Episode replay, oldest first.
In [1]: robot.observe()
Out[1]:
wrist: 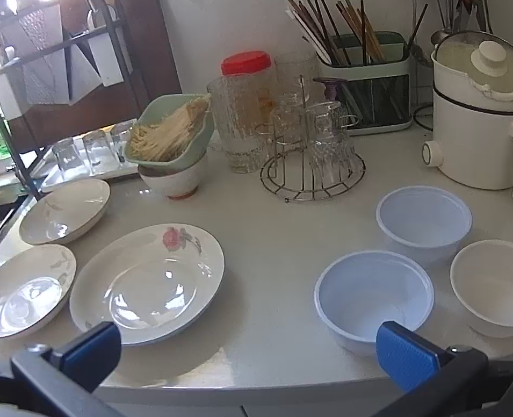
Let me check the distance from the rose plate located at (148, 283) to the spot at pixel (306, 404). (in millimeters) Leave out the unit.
247
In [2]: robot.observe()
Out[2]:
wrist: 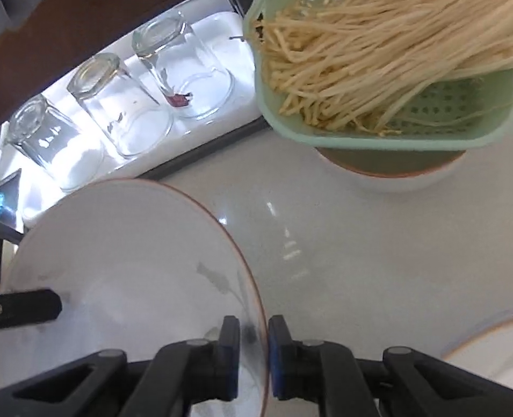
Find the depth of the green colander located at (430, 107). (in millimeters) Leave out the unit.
186
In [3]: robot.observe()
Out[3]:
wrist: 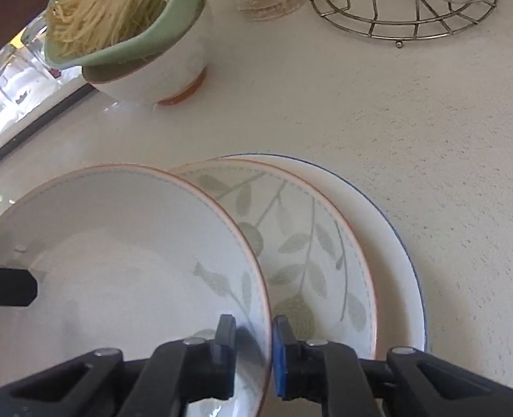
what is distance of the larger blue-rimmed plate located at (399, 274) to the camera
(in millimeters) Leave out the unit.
158
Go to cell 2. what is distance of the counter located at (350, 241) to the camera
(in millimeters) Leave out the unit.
257
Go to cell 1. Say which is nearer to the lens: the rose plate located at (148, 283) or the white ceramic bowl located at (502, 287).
white ceramic bowl
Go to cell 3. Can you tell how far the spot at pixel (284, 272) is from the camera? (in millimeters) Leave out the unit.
189
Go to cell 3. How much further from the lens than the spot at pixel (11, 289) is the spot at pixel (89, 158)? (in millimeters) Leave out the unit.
181
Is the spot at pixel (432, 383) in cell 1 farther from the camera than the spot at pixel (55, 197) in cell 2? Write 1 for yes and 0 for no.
0
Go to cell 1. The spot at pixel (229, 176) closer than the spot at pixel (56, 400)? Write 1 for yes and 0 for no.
0
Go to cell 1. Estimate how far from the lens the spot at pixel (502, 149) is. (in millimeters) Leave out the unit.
473
